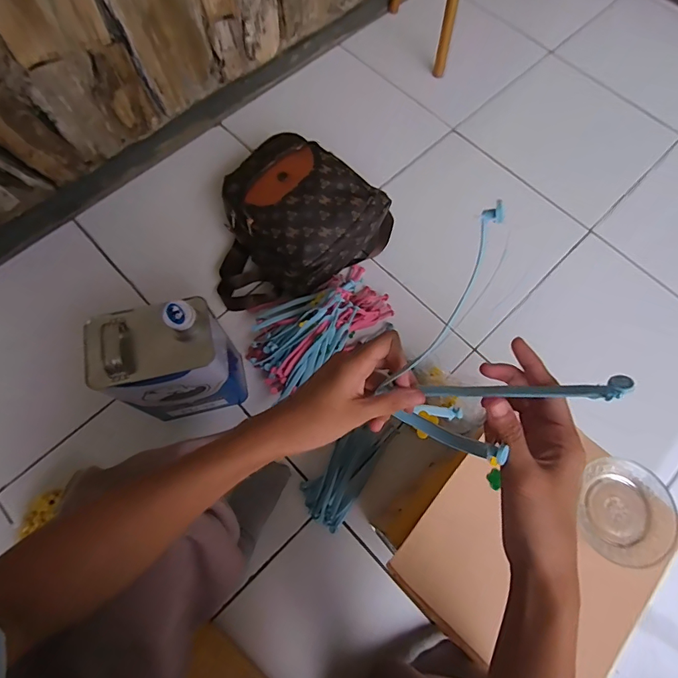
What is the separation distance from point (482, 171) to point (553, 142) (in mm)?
339

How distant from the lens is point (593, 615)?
448 mm

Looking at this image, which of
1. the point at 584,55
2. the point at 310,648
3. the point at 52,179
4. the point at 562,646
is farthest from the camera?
the point at 584,55

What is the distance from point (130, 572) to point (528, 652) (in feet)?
0.86

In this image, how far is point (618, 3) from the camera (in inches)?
44.76

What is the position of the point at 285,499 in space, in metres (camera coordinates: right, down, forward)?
(-0.090, 0.269, 0.709)

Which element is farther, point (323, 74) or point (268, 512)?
point (323, 74)

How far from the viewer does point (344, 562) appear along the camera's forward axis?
0.68 m

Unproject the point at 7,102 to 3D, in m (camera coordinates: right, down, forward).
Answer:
(-0.541, -0.385, 0.689)

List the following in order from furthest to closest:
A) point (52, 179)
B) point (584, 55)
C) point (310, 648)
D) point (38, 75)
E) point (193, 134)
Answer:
point (584, 55) > point (193, 134) > point (52, 179) > point (38, 75) > point (310, 648)

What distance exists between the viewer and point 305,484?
2.367 feet

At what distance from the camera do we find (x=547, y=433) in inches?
11.05

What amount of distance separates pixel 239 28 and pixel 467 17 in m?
0.62

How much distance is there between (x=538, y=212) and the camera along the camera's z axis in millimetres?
942

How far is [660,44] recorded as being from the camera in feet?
3.57

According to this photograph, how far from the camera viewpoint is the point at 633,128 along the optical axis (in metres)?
1.06

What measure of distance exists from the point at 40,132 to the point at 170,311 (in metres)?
0.49

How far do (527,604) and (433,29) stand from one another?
52.39 inches

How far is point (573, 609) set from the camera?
25.2 cm

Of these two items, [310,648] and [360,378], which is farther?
[310,648]

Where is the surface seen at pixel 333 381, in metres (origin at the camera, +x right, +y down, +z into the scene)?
(-0.004, 0.031, 0.308)

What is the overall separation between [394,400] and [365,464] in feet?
1.49

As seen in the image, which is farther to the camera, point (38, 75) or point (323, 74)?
point (323, 74)
